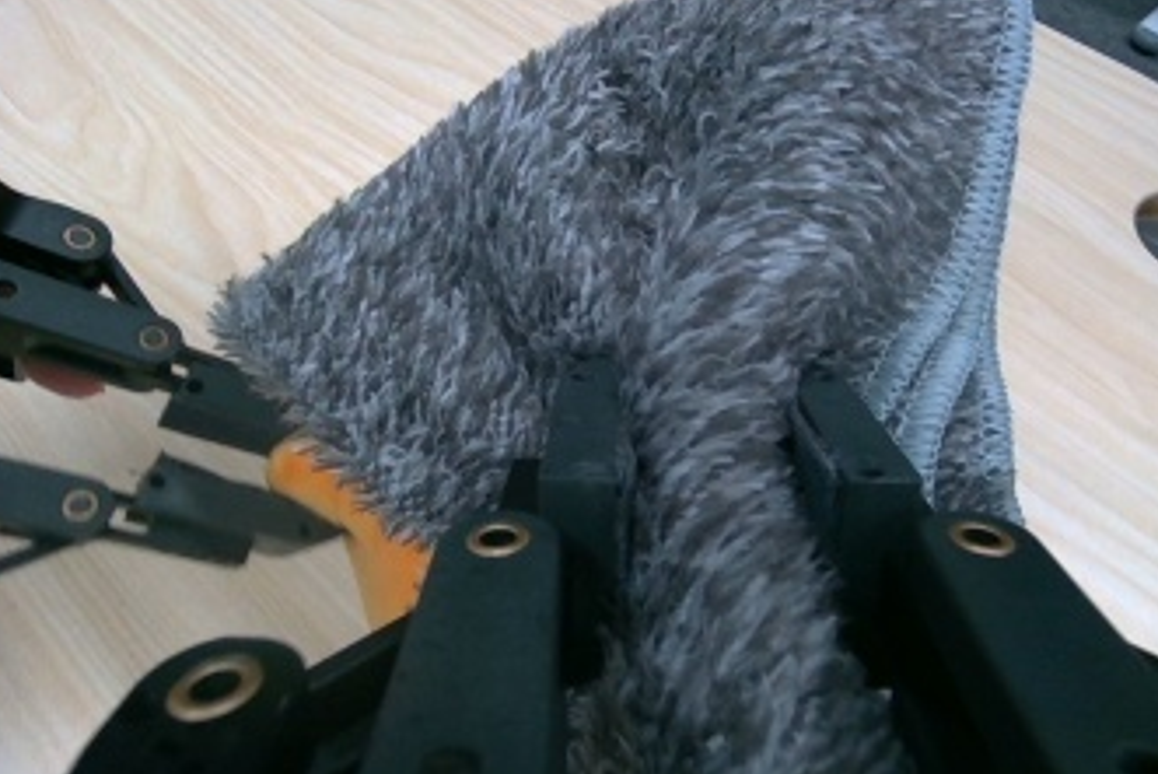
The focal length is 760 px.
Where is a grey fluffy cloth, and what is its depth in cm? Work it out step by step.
Pixel: (701, 204)
Opposite edges: (238, 358), (1003, 386)
Size in the image = √((1003 - 238)² + (386 - 358)²) = 766 px
Real size ≈ 11.5 cm
Distance = focal length × real size / size in the image = 760 × 11.5 / 766 = 11.4 cm
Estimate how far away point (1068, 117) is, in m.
0.340
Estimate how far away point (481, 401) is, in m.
0.103
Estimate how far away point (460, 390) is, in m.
0.104
